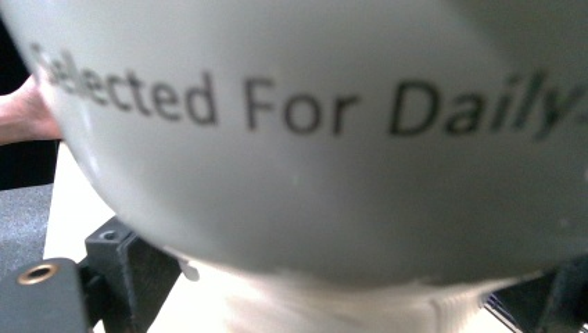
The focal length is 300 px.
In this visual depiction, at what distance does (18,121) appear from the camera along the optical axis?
0.328 m

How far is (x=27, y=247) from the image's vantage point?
1.095 meters

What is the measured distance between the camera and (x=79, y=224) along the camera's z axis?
244 millimetres

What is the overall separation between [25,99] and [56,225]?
174mm

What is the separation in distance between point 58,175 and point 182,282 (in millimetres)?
210

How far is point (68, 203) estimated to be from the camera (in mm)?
267

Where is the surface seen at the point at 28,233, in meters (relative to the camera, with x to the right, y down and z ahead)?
(-1.025, 0.261, 1.157)

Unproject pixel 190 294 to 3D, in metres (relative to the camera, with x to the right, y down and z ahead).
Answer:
(-0.065, 0.081, 0.190)

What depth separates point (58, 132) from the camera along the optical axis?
0.357 metres

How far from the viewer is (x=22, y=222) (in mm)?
1216

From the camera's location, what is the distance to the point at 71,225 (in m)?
0.243

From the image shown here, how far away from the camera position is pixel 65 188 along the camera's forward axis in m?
0.288

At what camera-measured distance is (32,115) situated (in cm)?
33.2

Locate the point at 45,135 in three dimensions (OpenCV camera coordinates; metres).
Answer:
(-0.292, -0.036, 0.352)
